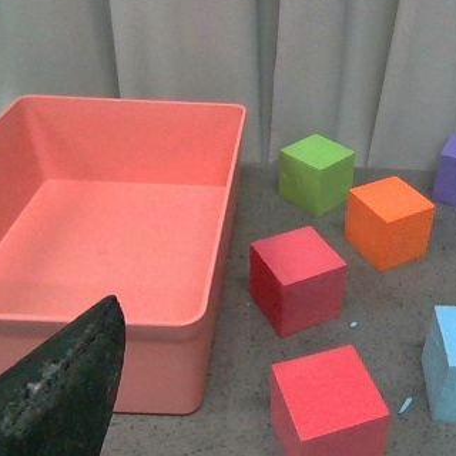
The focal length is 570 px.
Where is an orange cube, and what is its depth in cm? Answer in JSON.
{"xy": [389, 217], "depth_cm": 53.7}
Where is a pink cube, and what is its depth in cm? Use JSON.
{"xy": [329, 412], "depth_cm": 35.1}
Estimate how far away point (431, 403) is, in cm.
42.5
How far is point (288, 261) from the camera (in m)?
0.471
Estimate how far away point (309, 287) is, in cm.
46.2
